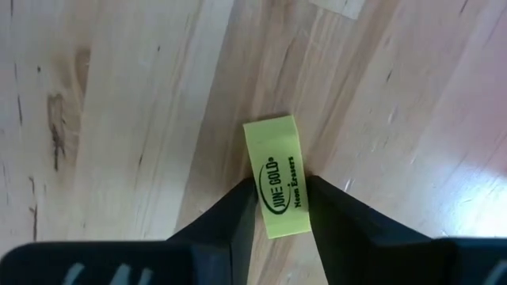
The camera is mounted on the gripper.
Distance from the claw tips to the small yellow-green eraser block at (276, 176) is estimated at 1 in.
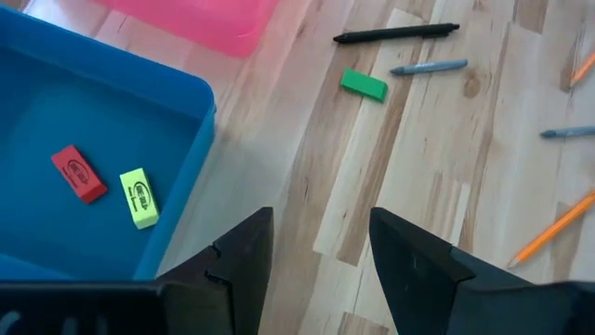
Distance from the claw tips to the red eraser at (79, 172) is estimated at 10 in.
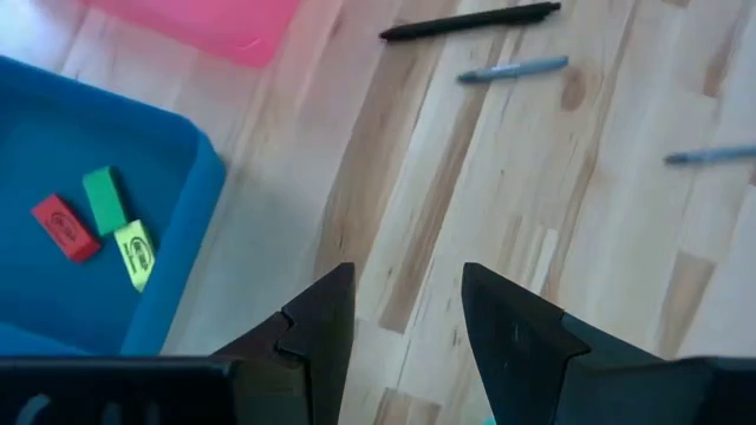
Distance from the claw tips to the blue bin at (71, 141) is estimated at 12 in.
